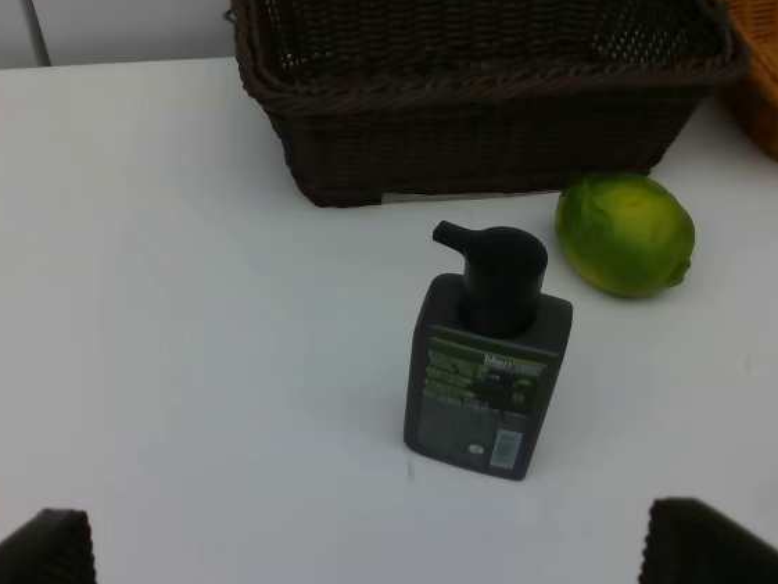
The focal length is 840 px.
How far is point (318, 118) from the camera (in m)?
0.464
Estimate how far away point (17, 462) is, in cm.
41.7
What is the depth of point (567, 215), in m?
0.492
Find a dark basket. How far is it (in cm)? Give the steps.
Location: (476, 142)
Edge pixels: (253, 97), (705, 97)
Apparent size = 705 - 253 = 452 px
Real size: about 26.1 cm
Distance = focal length * real size / apparent size = 840 * 26.1 / 452 = 48.5 cm
